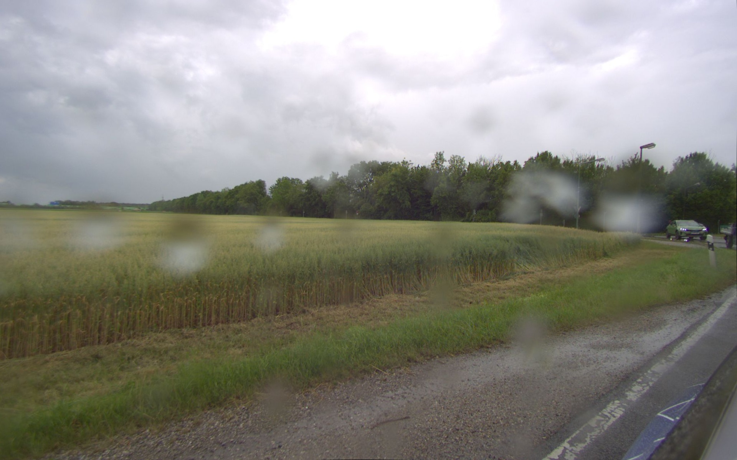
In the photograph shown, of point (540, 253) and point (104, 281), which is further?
point (540, 253)

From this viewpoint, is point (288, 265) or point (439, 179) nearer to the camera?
point (288, 265)

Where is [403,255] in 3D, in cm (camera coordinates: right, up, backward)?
(91, -66, -868)

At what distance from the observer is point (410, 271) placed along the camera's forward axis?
900 centimetres

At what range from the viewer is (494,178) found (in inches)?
2838

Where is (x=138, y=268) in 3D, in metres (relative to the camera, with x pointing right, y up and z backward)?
(-3.55, -0.65, -6.01)

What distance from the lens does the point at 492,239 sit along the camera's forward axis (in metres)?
12.6

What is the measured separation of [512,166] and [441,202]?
14.1 meters

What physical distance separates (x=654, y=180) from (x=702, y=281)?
53489mm

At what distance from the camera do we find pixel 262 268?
669 cm

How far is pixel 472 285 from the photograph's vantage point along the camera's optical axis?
954 centimetres

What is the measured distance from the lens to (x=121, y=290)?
17.8 feet

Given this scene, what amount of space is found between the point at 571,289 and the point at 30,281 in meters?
9.22

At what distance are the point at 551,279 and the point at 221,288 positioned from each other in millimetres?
8579

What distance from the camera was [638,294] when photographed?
729 centimetres

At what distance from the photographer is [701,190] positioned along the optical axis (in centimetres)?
4998

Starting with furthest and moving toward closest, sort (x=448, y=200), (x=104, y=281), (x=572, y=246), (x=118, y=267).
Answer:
(x=448, y=200), (x=572, y=246), (x=118, y=267), (x=104, y=281)

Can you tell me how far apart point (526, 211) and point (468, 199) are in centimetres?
1069

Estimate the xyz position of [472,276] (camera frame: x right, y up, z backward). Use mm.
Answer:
(2966, -1348, -10390)

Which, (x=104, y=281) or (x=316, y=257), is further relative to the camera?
(x=316, y=257)

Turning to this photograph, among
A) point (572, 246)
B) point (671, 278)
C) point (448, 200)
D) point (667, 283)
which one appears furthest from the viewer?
point (448, 200)

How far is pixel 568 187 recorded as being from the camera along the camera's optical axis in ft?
182

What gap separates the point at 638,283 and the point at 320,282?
6.85m
